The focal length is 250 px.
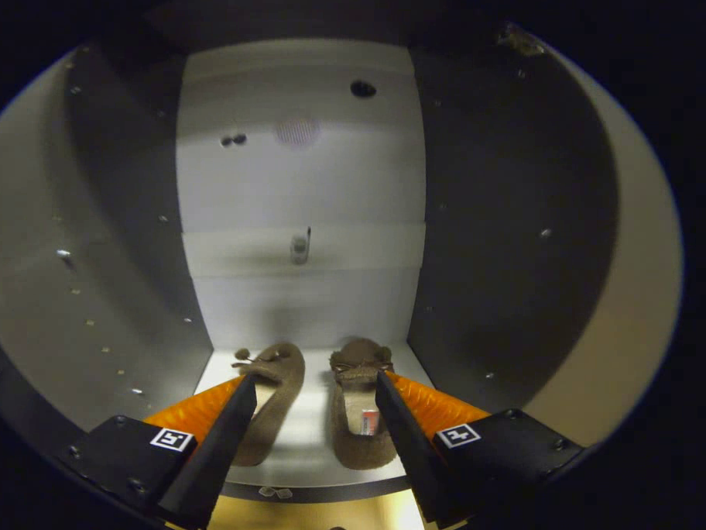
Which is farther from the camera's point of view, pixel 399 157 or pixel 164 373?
pixel 399 157

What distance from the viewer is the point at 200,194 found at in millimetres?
280

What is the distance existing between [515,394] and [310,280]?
297 millimetres

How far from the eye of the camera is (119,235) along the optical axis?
158 mm

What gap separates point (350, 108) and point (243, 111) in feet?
0.467

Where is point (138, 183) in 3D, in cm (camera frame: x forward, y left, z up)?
(18.0, 21.8, 10.3)

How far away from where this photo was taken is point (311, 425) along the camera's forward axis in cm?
22.7

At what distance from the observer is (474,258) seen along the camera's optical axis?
0.243 metres

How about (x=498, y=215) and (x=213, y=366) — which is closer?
(x=498, y=215)

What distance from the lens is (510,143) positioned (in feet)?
0.528

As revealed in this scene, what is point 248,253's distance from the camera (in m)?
0.320

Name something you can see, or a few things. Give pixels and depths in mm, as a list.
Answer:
- small metal fitting (300, 248): 330 mm
- shoe cabinet (300, 294): 353 mm

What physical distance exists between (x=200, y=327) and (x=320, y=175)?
1.014ft

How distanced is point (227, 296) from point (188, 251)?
9.6 cm

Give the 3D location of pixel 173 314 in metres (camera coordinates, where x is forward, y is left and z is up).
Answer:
(0.252, 0.221, -0.069)

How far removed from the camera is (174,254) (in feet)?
0.883

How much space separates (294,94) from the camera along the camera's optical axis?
0.260 meters
